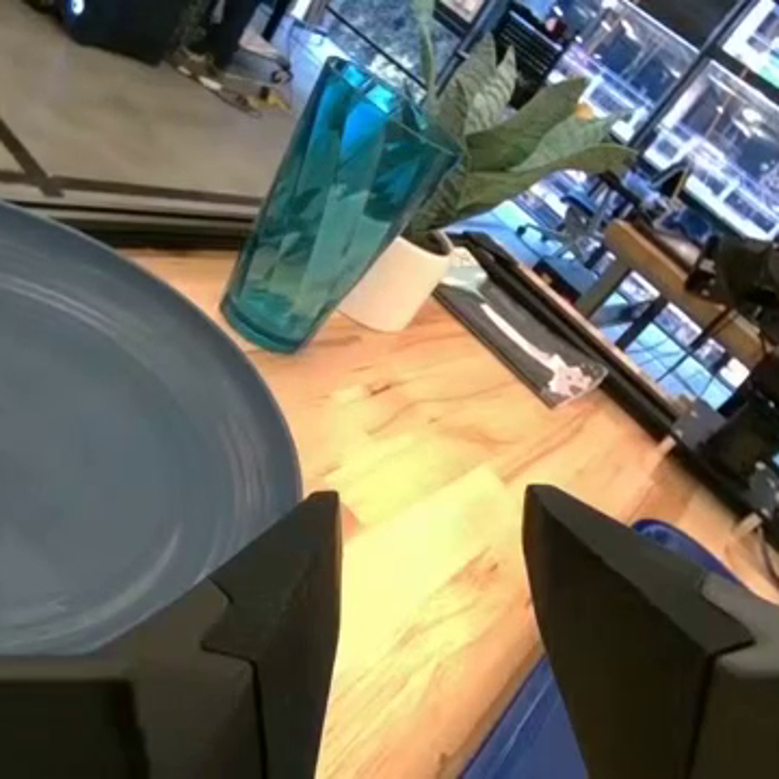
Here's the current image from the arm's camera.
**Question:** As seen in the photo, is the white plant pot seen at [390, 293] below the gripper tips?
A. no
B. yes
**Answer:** A. no

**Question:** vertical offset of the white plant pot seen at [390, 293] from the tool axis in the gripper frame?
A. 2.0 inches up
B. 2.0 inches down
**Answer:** B. 2.0 inches down

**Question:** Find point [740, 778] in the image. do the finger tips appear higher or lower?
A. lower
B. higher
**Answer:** B. higher

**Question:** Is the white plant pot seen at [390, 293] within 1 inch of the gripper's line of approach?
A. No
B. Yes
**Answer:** A. No

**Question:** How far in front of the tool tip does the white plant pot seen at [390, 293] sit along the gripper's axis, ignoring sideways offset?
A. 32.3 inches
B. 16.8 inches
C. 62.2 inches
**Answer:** B. 16.8 inches

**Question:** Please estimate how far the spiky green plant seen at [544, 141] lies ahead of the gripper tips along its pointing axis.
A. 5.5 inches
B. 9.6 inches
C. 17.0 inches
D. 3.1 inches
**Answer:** C. 17.0 inches

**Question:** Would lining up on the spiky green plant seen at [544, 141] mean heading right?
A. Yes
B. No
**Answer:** A. Yes

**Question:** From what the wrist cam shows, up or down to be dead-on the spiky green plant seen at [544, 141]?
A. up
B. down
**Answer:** A. up

